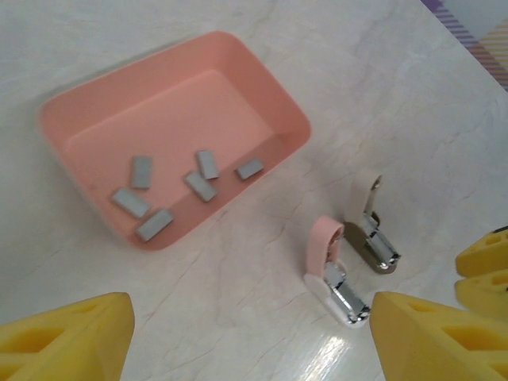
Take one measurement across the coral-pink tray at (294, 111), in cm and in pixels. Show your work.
Actual size ≈ 13.3 cm
Opposite edges: (128, 65), (229, 201)
Size in the image = sqrt((229 - 128)^2 + (201 - 65)^2) = 169 px
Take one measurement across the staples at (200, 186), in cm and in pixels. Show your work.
Actual size ≈ 2.7 cm
Opposite edges: (189, 174), (211, 198)
Size in the image = sqrt((211 - 189)^2 + (198 - 174)^2) = 33 px
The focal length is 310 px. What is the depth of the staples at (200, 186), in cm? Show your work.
Distance = focal length * actual size / size in the image = 310 * 2.7 / 33 = 25.4 cm
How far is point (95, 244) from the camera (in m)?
0.227
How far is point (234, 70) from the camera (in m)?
0.301
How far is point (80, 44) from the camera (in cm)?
27.8
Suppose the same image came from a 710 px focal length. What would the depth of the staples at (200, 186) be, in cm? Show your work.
Distance = focal length * actual size / size in the image = 710 * 2.7 / 33 = 58.1 cm
